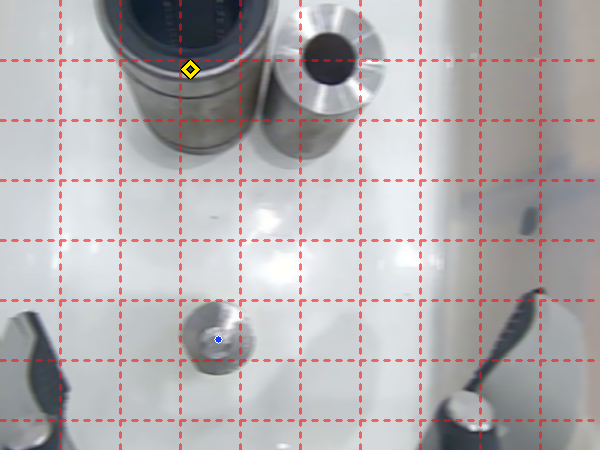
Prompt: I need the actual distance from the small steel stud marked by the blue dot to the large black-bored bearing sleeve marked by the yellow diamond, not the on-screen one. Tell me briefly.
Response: Approximately 8.2 cm.

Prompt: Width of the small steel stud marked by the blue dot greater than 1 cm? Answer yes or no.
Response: Yes.

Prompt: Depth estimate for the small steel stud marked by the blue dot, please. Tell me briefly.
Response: The camera is 14.5 cm from the small steel stud marked by the blue dot.

